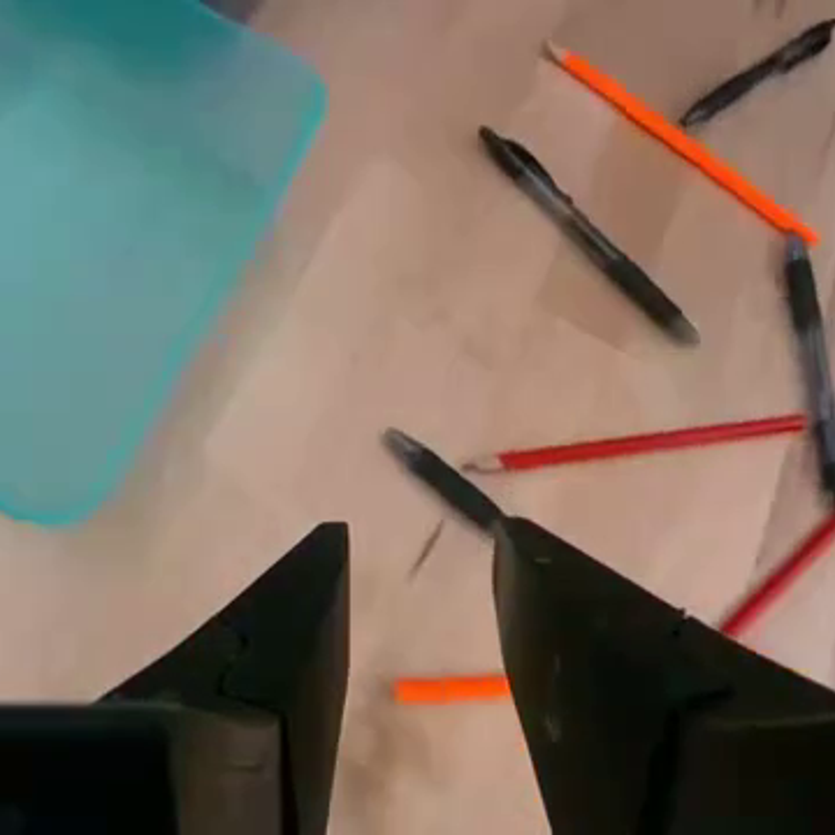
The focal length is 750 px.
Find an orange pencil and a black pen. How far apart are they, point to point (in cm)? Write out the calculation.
Orange pencil: at (692, 151), depth ~ 38.4 cm
Black pen: at (518, 161), depth ~ 35.6 cm
Difference across the image ~ 9.8 cm
Depth difference = 38.4 - 35.6 = 2.8 cm
Straight-line distance = sqrt(difference across the image**2 + depth difference**2) = sqrt(9.8**2 + 2.8**2) = 10.2 cm
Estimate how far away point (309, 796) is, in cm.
7.3
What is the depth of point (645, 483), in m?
0.328
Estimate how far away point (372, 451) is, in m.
0.306
